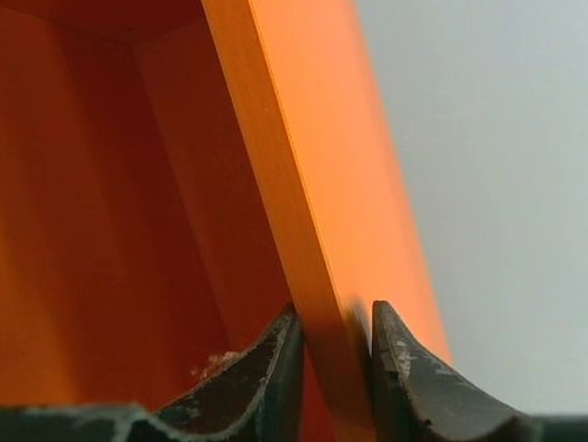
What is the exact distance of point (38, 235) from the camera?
238 mm

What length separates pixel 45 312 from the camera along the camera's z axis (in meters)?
0.23

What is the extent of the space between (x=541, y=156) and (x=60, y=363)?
53.8cm

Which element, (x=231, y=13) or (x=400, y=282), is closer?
(x=231, y=13)

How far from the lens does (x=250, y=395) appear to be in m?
0.08

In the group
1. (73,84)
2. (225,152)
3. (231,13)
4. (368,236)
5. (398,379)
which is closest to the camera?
(398,379)

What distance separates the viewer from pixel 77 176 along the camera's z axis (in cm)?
27.2

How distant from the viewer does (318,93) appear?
0.16 m

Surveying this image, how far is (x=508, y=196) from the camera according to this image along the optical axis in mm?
582

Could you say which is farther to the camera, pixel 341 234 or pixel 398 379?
pixel 341 234

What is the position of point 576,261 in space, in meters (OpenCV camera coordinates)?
(0.325, 0.046, 0.556)

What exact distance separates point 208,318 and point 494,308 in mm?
393

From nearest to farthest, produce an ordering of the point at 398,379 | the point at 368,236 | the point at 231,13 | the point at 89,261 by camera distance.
the point at 398,379 → the point at 231,13 → the point at 368,236 → the point at 89,261

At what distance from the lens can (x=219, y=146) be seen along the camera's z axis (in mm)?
328

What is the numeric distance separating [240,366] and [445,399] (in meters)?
0.04

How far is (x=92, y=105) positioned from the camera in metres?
0.29

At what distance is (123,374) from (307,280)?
0.17 meters

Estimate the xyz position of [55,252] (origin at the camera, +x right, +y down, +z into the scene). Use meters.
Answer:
(-0.108, 0.015, 0.244)

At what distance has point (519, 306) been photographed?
0.58 meters

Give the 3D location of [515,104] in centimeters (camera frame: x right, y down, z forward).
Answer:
(26.0, -13.7, 58.3)

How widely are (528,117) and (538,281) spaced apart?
192 mm

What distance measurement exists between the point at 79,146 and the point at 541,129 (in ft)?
1.64
